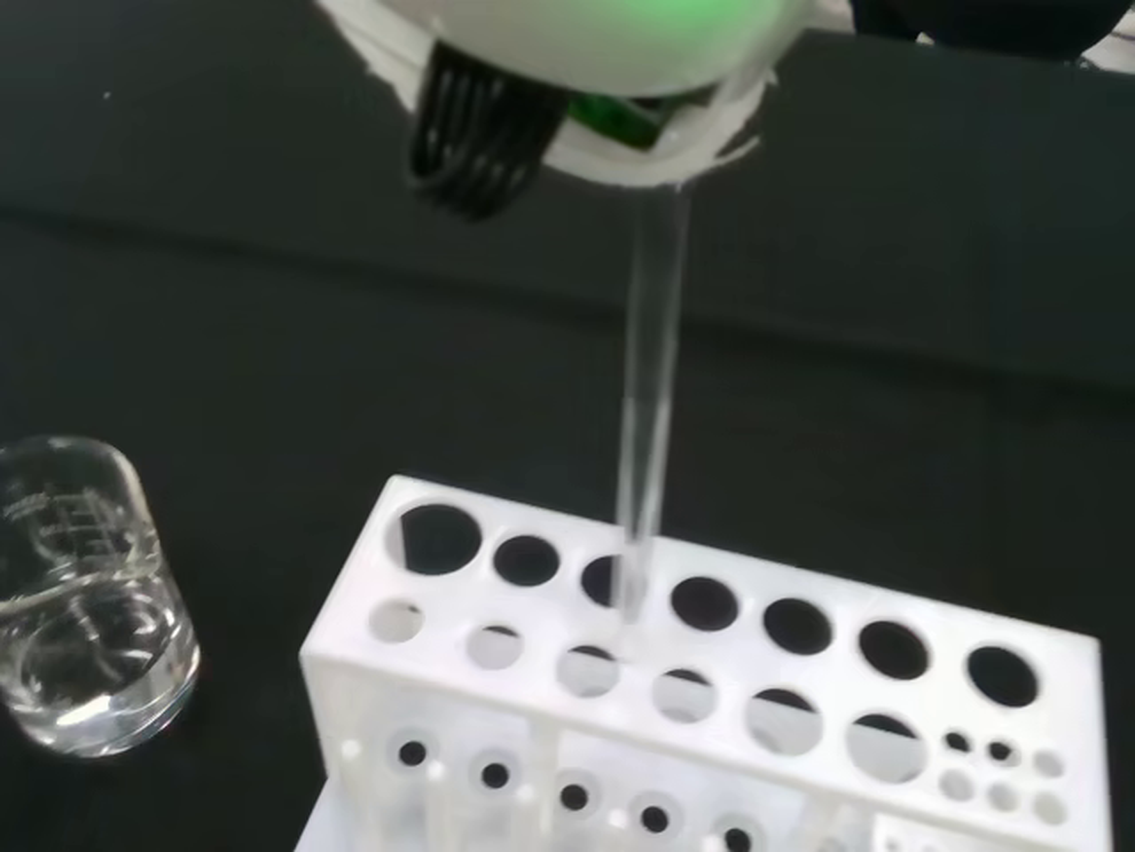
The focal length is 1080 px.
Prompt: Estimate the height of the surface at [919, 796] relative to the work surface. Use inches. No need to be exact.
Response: 3 in

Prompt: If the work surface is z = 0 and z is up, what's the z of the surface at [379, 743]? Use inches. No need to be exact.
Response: 0 in

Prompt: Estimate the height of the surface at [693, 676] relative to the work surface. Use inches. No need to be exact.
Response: 3 in

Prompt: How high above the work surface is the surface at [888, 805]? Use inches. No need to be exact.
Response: 3 in

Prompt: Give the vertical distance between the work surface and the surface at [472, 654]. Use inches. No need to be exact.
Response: 3 in

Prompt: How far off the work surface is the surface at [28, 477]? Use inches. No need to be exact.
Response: 4 in

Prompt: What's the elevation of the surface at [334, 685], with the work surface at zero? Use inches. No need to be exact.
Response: 3 in

